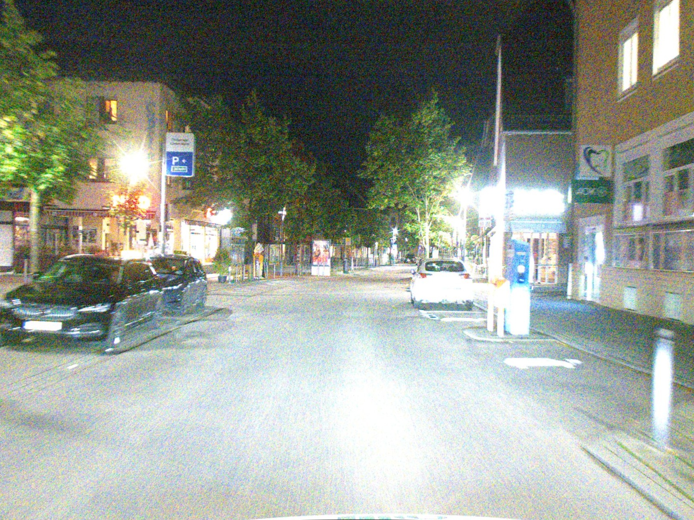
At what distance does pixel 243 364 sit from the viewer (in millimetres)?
10024

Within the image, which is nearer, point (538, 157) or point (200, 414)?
point (200, 414)

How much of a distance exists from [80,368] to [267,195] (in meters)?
27.3

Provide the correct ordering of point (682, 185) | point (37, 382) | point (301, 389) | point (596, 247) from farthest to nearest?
point (596, 247) > point (682, 185) > point (37, 382) > point (301, 389)

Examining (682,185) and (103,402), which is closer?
(103,402)

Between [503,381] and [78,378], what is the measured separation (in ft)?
17.4

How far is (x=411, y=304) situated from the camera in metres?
22.0

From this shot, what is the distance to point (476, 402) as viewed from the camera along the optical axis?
7448 millimetres

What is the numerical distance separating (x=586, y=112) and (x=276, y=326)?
14.5 m

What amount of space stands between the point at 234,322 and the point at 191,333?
2.56 metres

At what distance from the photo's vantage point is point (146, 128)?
123 feet

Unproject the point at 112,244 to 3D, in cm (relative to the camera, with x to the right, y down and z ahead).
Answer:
(-1403, -91, 4216)

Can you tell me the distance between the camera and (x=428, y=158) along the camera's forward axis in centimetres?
3553

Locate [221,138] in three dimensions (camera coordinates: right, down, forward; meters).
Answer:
(-6.66, -6.18, 37.23)

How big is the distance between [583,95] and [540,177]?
22.7 feet

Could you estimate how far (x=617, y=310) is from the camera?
735 inches

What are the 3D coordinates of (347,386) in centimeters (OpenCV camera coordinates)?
(1, 143, 830)

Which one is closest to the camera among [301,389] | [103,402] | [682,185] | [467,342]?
[103,402]

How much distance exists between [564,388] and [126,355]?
21.6ft

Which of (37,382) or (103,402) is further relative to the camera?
(37,382)

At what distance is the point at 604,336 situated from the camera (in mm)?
12819

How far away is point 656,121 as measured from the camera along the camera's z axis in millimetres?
17896

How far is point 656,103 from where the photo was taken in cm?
1795
